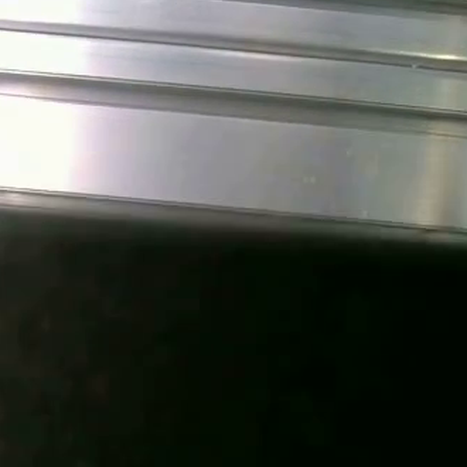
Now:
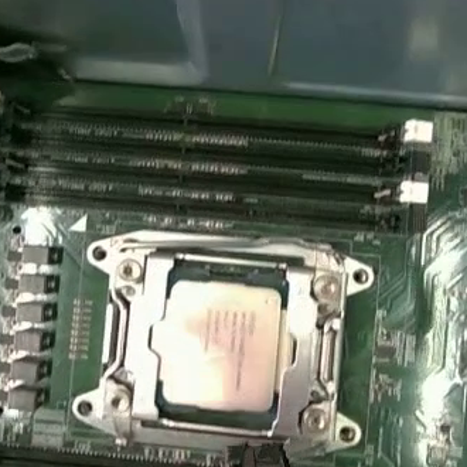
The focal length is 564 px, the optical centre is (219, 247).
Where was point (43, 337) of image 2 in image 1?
out of view
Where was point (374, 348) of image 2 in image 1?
out of view
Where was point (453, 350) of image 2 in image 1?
out of view
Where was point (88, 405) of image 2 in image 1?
out of view
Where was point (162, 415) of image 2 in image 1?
out of view
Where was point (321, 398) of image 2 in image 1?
out of view
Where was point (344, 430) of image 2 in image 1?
out of view
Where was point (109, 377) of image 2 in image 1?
out of view
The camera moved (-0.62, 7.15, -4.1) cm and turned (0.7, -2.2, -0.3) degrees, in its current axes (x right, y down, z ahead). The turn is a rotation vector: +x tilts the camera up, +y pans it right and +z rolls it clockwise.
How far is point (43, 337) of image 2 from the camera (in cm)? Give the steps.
Same point in image 1: out of view, so can't triangulate
Depth ≈ 19.7 cm
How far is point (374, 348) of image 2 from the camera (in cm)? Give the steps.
Same point in image 1: out of view, so can't triangulate
Depth ≈ 19.9 cm
